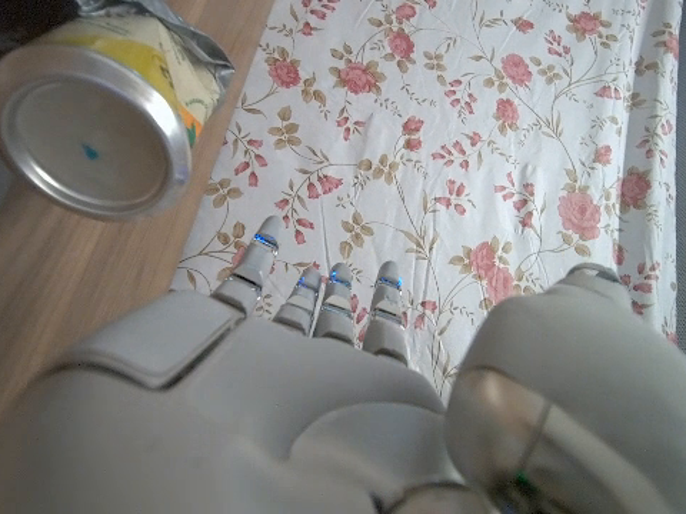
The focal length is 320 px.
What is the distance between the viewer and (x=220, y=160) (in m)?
0.468

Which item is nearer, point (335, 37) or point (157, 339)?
point (157, 339)

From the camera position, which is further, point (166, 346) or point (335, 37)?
point (335, 37)

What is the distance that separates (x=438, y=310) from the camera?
1.592 feet

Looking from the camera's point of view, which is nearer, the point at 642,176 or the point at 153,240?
the point at 153,240

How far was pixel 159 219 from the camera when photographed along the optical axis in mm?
334

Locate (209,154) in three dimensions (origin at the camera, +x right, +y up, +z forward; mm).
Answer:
(-174, 123, 426)

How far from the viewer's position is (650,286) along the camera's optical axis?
550 mm

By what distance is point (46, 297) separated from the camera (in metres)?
0.210

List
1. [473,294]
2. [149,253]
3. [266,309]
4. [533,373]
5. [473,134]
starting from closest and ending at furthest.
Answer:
[533,373] → [149,253] → [266,309] → [473,294] → [473,134]

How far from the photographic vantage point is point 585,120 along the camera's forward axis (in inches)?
23.38

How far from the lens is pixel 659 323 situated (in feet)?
1.785

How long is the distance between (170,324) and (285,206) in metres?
0.414

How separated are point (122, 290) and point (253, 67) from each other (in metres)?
0.372

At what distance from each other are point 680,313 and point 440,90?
3.916 ft

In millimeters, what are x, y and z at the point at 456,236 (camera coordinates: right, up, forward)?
(186, 31, 514)

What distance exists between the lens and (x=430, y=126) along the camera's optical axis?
1.787 feet

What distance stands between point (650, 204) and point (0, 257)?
874mm

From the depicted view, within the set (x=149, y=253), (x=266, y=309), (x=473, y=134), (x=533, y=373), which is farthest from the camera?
(x=473, y=134)

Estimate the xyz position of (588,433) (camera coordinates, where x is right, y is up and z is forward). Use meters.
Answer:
(0.033, -0.022, 0.041)

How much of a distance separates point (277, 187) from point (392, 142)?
0.201 metres

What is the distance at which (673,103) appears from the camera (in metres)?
0.651

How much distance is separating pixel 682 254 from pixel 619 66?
84.9cm
